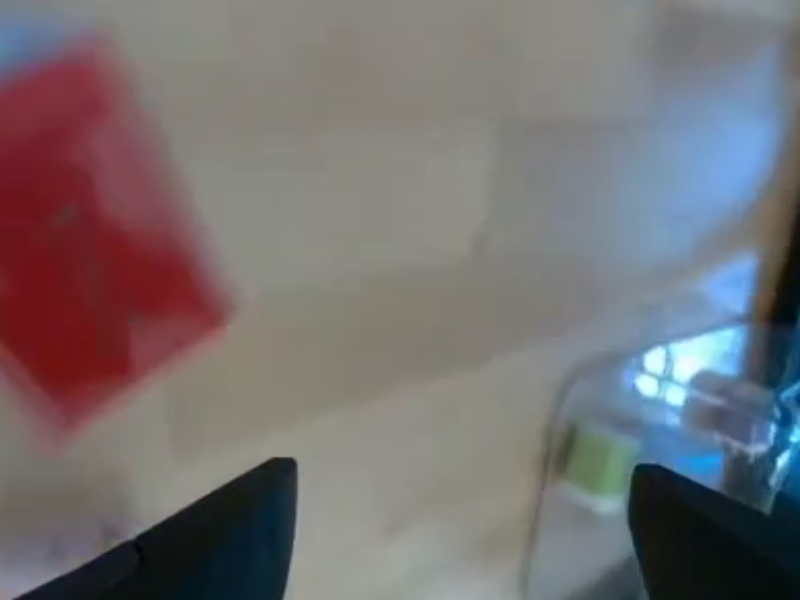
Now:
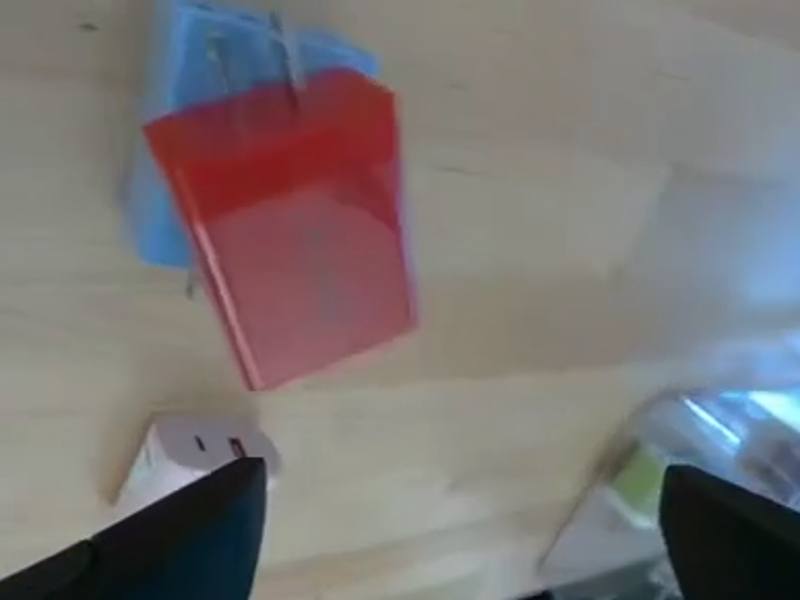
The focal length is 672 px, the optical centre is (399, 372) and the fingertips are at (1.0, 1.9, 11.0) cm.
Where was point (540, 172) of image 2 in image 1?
[351, 157]
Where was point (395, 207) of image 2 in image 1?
[139, 163]
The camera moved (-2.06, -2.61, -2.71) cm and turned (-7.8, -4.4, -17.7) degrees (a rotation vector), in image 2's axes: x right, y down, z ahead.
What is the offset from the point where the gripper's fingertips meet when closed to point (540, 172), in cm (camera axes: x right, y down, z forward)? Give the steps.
In image 1: (351, 157)
Lens distortion: small
Without the rotation = (351, 157) rotated by (7.8, 4.4, 17.7) degrees = (487, 55)
Parallax in y = 55 − 172 = -117 px
Pixels from centre = 55 − 372 = -317 px
Depth = (focal length × move down − pixels from centre × move ahead) / parallax = (672 × (-2.61) − (-317) × (-2.71)) / (-117) = (-1753.92 − 859.07) / (-117) = -2612.99 / (-117) = 22.3 cm
Right of the camera = (x − centre x) × depth / focal length = (540 − 399) × 22.3 / 672 = 4.7 cm
Down from the camera = (y − centre y) × depth / focal length = (172 − 372) × 22.3 / 672 = -6.6 cm
Offset = (right, down, depth) − fingertips = (4.7, -6.6, 22.3) − (1.0, 1.9, 11.0) = (3.7, -8.5, 11.3) cm
Is that point where the fingertips would close? no
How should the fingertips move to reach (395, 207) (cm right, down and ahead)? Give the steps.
In image 1: (139, 163)
Lens distortion: small
Without the rotation = (139, 163) rotated by (7.8, 4.4, 17.7) degrees = (274, -1)
Parallax in y = -1 − 207 = -208 px
Pixels from centre = -1 − 372 = -373 px
Depth = (focal length × move down − pixels from centre × move ahead) / parallax = (672 × (-2.61) − (-373) × (-2.71)) / (-208) = (-1753.92 − 1010.83) / (-208) = -2764.75 / (-208) = 13.3 cm
Right of the camera = (x − centre x) × depth / focal length = (395 − 399) × 13.3 / 672 = -0.1 cm
Down from the camera = (y − centre y) × depth / focal length = (207 − 372) × 13.3 / 672 = -3.3 cm
Offset = (right, down, depth) − fingertips = (-0.1, -3.3, 13.3) − (1.0, 1.9, 11.0) = (-1.1, -5.2, 2.3) cm
Is that point where the fingertips would close? no
